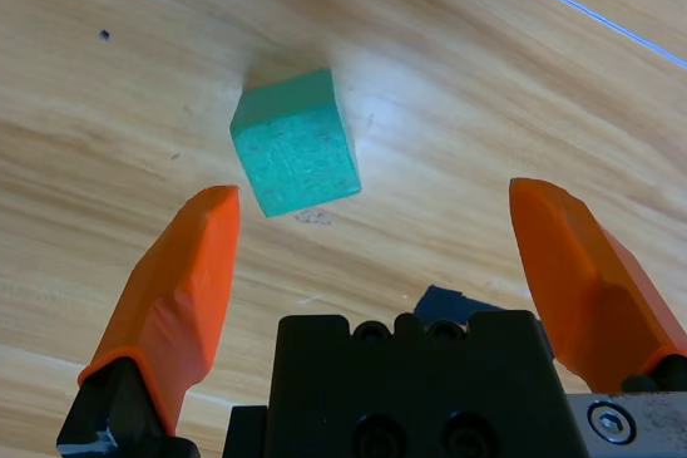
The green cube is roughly 0.040 metres across.
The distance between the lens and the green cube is 0.181 metres.
